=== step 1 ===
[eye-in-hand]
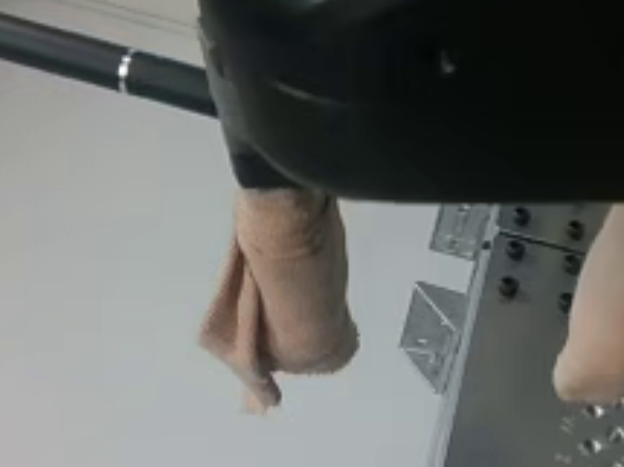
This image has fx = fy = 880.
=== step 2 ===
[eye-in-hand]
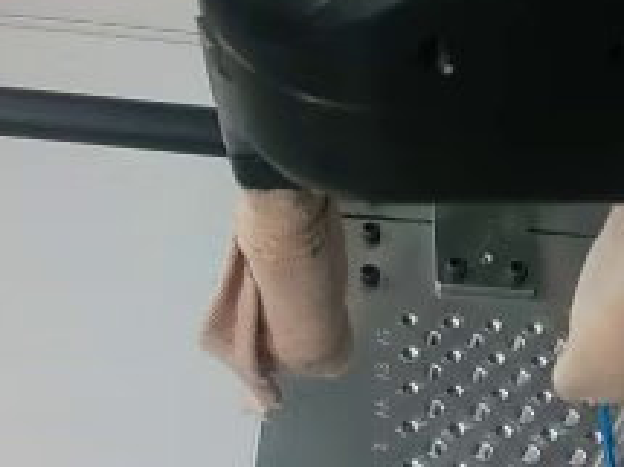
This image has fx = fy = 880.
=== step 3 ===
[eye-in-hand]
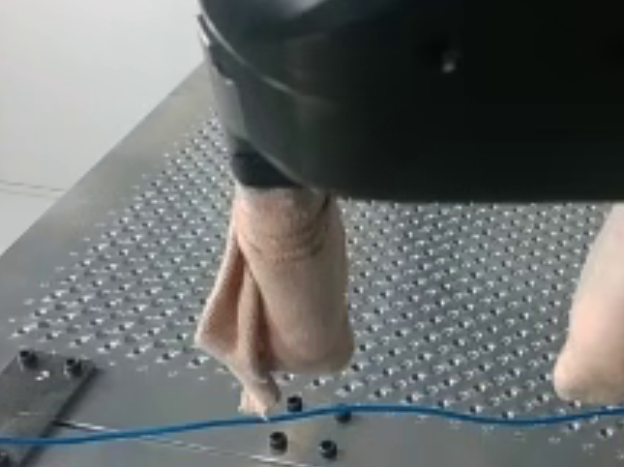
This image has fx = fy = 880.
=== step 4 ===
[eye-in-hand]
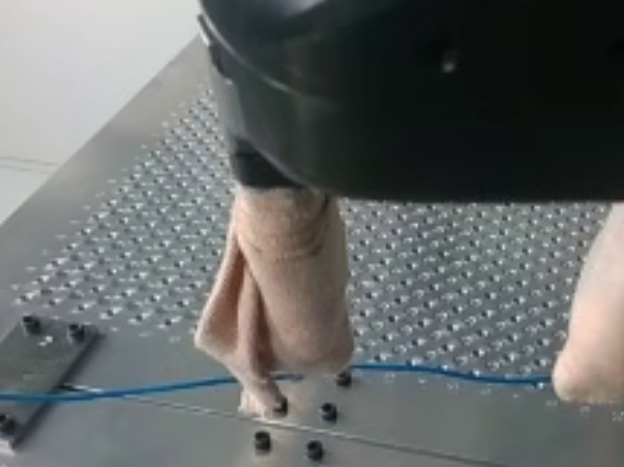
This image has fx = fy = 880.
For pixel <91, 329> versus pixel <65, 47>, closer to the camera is pixel <91, 329>.
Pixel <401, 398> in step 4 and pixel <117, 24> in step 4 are 1.41m apart.
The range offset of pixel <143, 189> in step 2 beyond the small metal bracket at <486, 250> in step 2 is 1.06m.
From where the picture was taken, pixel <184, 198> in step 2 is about 1.49m away.
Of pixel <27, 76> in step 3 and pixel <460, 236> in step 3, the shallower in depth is pixel <460, 236> in step 3.
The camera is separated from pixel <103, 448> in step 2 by 1.15m.
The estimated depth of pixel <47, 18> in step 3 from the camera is 1.79m.
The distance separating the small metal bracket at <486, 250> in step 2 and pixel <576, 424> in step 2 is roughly 0.10m.
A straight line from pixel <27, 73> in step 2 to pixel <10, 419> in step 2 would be 0.73m long.
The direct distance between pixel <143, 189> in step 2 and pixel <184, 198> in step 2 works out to 0.07m.
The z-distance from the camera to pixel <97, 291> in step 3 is 0.64m.
